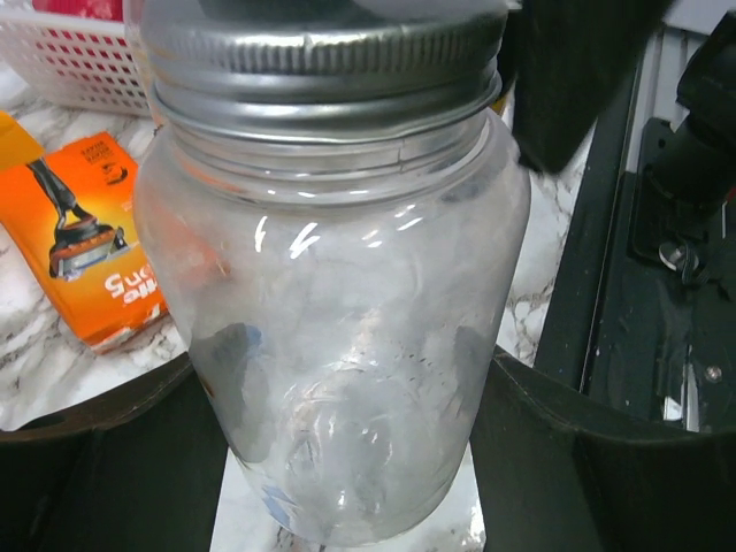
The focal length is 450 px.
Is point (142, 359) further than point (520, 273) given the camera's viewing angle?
No

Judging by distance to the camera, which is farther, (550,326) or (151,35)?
(550,326)

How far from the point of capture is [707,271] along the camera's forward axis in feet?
1.142

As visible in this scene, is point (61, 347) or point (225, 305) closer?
point (225, 305)

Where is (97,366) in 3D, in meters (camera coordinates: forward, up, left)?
(0.281, -0.053, 0.173)

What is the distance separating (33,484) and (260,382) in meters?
0.032

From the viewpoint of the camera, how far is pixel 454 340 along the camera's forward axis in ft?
0.241

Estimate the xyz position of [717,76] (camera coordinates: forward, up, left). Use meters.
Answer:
(0.306, 0.141, -0.238)

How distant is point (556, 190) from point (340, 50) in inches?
15.55

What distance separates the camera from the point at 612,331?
32.3 cm

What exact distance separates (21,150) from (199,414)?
35.8cm

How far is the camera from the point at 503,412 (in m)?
0.100

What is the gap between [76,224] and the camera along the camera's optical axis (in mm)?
317

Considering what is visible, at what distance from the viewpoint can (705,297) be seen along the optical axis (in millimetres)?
340

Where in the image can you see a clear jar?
(345, 345)

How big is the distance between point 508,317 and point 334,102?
11.56 inches

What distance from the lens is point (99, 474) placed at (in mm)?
69

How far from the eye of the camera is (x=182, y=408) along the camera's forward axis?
99 mm
